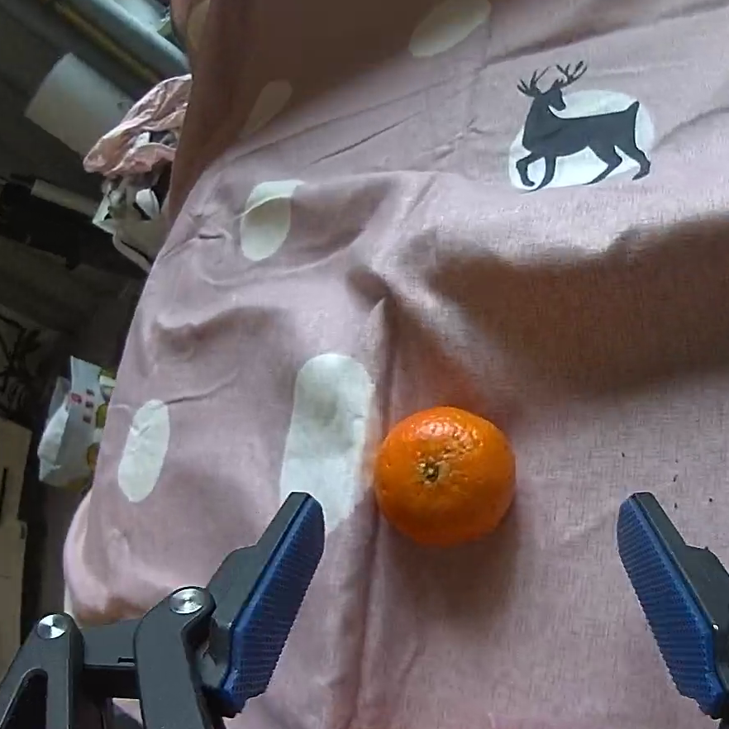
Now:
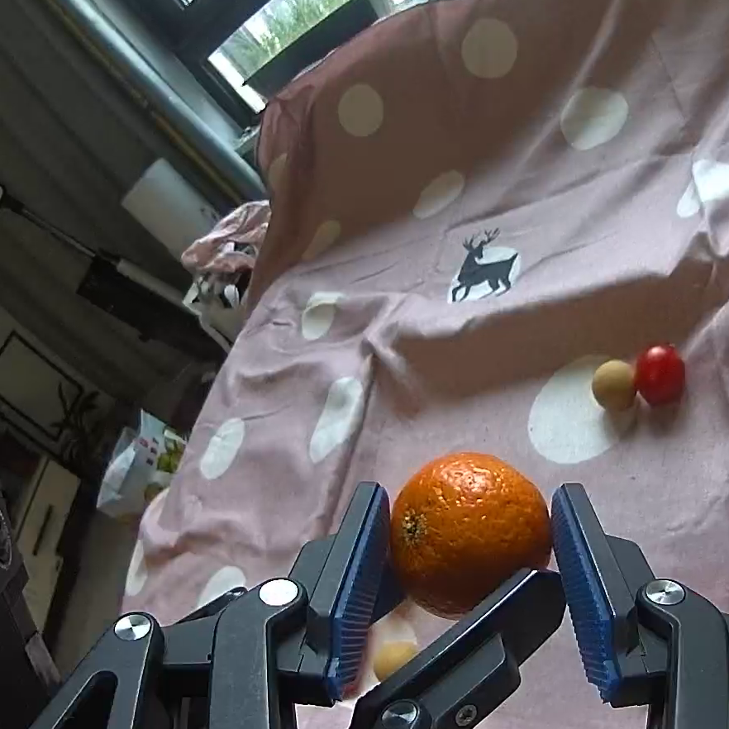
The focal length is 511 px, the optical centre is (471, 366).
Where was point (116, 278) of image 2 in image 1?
[32, 203]
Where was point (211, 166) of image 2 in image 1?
[128, 52]
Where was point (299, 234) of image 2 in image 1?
[233, 105]
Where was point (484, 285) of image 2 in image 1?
[586, 156]
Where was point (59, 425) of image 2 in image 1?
[4, 374]
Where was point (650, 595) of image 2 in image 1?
on the gripper
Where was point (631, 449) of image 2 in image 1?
out of view
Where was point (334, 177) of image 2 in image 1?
[280, 20]
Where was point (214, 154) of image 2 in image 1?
[131, 38]
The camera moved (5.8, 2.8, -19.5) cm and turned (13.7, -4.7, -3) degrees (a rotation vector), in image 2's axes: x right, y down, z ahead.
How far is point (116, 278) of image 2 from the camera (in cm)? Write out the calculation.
Match in image 1: (32, 203)
Lens distortion: too large to triangulate
Estimated depth ≈ 112.8 cm
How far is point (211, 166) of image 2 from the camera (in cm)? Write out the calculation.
Match in image 1: (128, 52)
Lens distortion: too large to triangulate
Estimated depth ≈ 107.8 cm
